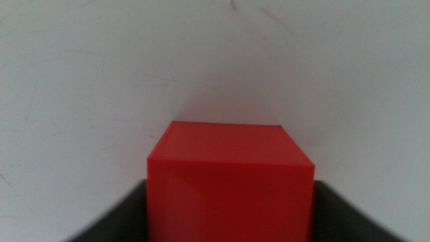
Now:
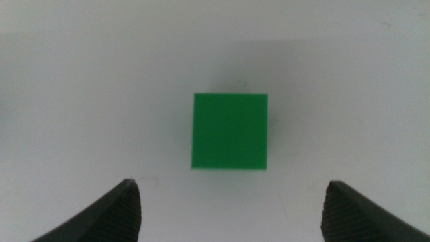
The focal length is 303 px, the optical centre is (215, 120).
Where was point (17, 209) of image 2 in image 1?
out of view
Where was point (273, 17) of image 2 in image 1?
out of view
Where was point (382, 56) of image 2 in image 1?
out of view
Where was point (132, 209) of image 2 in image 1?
on the gripper
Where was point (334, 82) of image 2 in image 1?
out of view
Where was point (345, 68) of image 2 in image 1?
out of view
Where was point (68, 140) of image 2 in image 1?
out of view
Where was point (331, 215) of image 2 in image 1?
on the gripper
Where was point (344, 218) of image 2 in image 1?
on the gripper
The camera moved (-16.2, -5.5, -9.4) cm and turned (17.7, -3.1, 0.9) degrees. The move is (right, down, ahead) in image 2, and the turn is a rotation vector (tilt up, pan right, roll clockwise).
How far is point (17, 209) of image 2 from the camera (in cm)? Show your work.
In image 1: out of view, so can't triangulate
Depth: about 24.8 cm
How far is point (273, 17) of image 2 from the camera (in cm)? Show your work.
In image 1: out of view, so can't triangulate
Depth: about 25.9 cm
